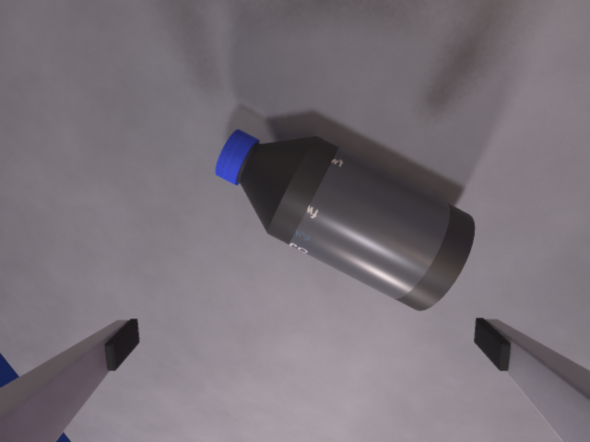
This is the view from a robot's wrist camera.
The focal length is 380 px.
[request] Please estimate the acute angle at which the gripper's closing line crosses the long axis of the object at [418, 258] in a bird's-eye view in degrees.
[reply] approximately 25°
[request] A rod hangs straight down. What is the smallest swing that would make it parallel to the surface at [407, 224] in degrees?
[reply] approximately 46°
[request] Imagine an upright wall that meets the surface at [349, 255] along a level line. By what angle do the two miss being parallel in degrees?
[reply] approximately 81°
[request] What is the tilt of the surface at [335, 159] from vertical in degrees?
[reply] approximately 18°
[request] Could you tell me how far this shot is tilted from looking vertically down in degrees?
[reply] approximately 32°
